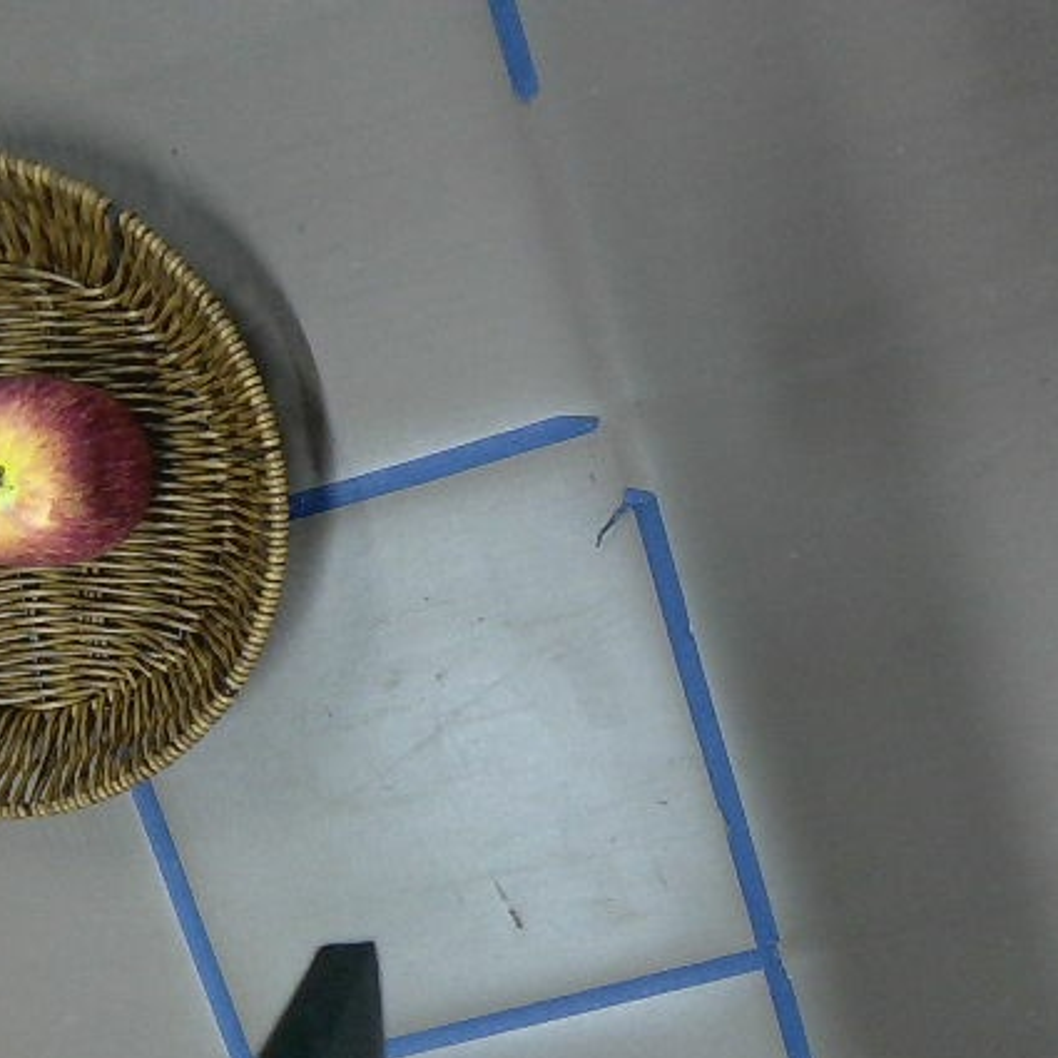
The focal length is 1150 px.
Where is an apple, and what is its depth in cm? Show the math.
Location: (41, 459)
Opposite edges: (42, 374), (42, 566)
Size in the image = 566 - 374 = 192 px
Actual size: about 6.6 cm
Depth = focal length * actual size / size in the image = 1150 * 6.6 / 192 = 39.5 cm
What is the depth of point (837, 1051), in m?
0.486
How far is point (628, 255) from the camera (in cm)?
43.4
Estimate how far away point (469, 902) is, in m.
0.480
